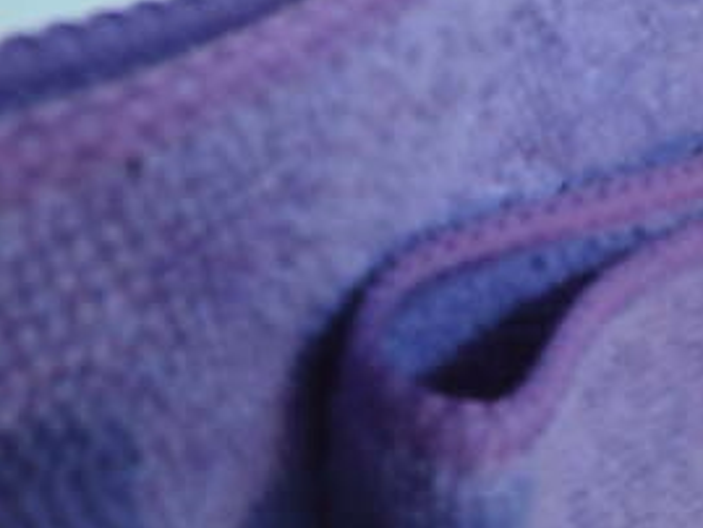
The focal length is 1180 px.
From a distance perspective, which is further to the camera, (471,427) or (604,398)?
(604,398)

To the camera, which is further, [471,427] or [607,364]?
[607,364]

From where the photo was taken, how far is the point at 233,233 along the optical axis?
0.085 metres

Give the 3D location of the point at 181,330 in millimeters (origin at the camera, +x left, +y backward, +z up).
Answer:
(11, -84, -4)

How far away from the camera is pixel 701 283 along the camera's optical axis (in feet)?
0.387

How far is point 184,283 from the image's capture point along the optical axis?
0.083 m

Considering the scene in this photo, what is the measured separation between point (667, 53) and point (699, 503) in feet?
0.166

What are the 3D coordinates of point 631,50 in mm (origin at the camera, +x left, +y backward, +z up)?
(-27, -112, 21)

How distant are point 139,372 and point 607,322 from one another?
0.151 feet

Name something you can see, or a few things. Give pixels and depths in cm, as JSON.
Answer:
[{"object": "cloth", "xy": [492, 338], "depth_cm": 10.5}]

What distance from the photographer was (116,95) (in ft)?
0.255

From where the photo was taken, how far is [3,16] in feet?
0.285

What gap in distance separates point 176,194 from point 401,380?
0.022 meters

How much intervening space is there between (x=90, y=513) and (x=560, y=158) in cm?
5.2

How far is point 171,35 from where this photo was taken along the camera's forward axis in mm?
86

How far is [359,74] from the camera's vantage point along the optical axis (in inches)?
3.51

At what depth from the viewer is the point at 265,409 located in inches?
3.61
